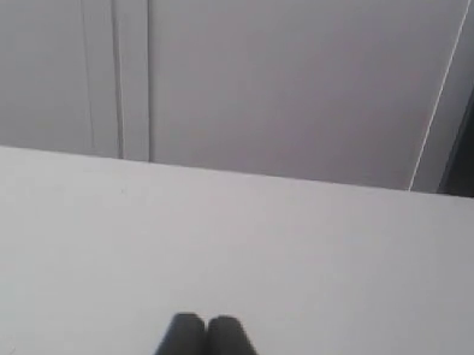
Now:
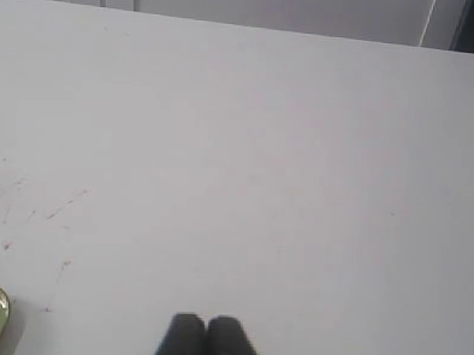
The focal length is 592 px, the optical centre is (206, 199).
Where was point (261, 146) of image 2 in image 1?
[268, 345]
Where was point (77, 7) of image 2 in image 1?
[91, 165]
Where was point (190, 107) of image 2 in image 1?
[201, 297]
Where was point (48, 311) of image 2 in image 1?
out of view
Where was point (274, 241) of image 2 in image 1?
out of view
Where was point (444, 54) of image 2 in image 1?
[441, 200]
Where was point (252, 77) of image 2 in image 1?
[257, 249]
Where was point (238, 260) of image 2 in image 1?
out of view
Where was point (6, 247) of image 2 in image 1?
out of view
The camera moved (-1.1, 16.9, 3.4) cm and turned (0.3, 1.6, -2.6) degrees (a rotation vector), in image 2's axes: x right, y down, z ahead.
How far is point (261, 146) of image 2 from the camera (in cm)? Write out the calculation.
Match in image 1: (268, 345)
Lens distortion: small
With the camera's turn undone = (268, 345) rotated by (-0.3, -1.6, 2.6) degrees = (245, 350)
Parallax in y = 350 - 146 = 204 px
Pixels from centre = 350 - 199 = 151 px
Depth = (focal length * move down - pixels from centre * move ahead) / parallax = (592 * 16.9 - 151 * 3.4) / 204 = (10004.8 - 513.4) / 204 = 9491.4 / 204 = 46.5 cm
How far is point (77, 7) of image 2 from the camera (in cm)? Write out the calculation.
Match in image 1: (91, 165)
Lens distortion: small
With the camera's turn undone = (91, 165) rotated by (-0.3, -1.6, 2.6) degrees = (75, 162)
Parallax in y = 162 - 7 = 155 px
Pixels from centre = 162 - 199 = -37 px
Depth = (focal length * move down - pixels from centre * move ahead) / parallax = (592 * 16.9 - (-37) * 3.4) / 155 = (10004.8 - (-125.8)) / 155 = 10130.6 / 155 = 65.4 cm
